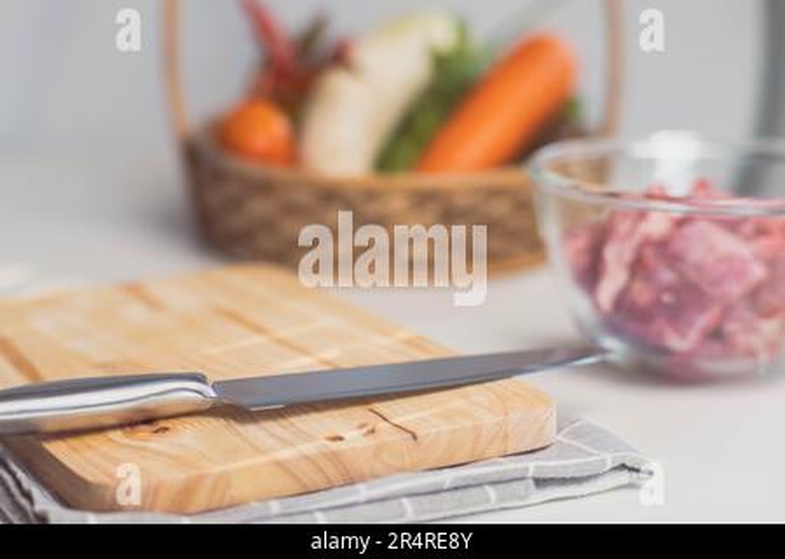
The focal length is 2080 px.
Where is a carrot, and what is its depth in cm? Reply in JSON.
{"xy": [505, 109], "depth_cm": 157.5}
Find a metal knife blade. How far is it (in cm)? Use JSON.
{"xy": [395, 376], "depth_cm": 111.1}
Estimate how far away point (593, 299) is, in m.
1.23
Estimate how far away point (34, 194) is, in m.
1.78
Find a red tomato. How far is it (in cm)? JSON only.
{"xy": [259, 133], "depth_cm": 152.9}
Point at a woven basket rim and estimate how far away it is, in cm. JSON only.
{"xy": [360, 182], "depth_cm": 143.9}
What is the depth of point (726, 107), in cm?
178.1
